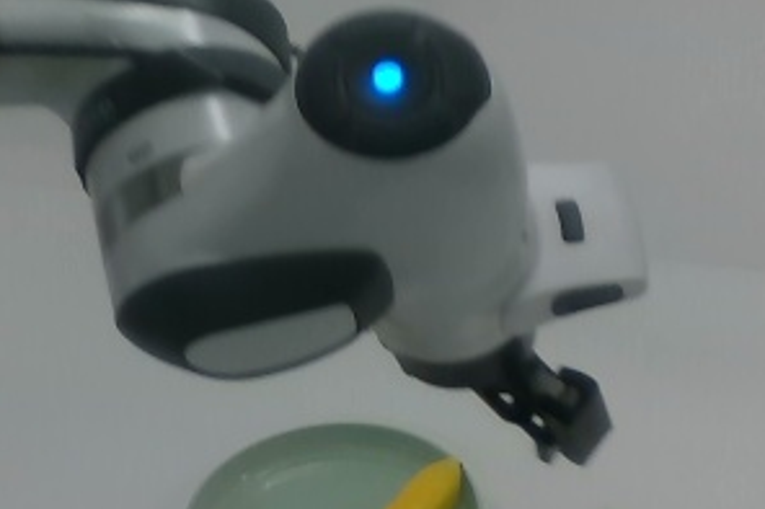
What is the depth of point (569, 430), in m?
0.762
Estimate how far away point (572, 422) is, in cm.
76.0
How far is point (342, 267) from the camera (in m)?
0.601
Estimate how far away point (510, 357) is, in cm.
74.1
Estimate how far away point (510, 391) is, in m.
0.777
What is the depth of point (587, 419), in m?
0.774
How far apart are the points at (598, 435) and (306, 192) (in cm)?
29.4
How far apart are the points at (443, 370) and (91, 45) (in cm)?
22.9
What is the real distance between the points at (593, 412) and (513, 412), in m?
0.041
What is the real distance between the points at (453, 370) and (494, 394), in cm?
6.5
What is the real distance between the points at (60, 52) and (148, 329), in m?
0.122
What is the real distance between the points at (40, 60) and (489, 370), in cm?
25.9
